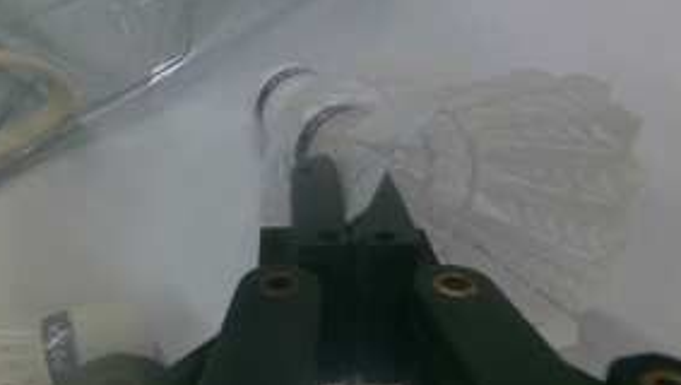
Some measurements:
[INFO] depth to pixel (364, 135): 125 millimetres
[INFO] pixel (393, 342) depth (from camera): 80 millimetres
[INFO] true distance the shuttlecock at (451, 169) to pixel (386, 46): 86 millimetres
